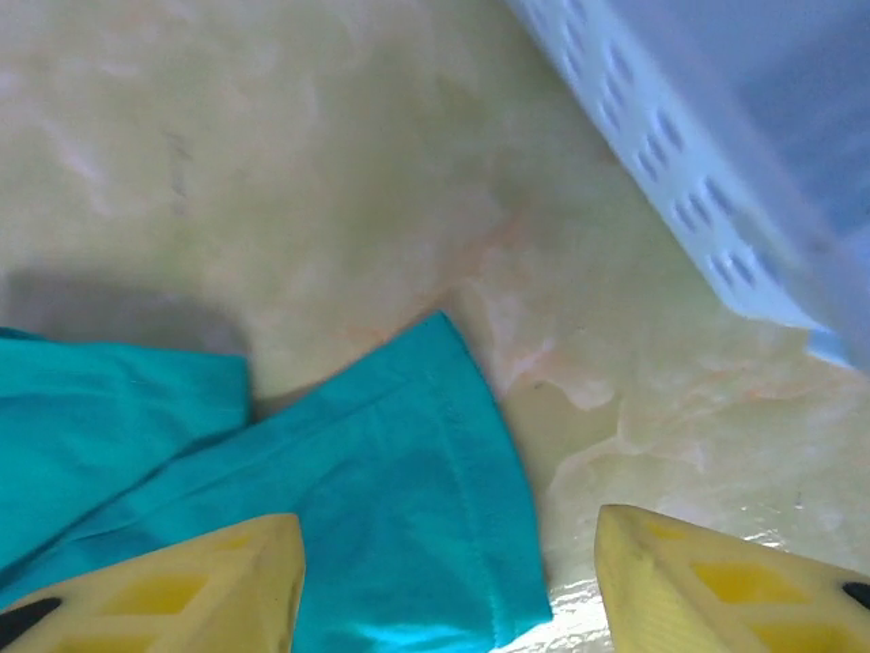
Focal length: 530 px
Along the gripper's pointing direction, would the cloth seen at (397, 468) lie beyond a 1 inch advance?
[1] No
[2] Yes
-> 2
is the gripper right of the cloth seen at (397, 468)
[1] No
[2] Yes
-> 2
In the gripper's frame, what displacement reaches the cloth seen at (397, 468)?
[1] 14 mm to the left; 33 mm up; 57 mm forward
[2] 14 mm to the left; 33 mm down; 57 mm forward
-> 2
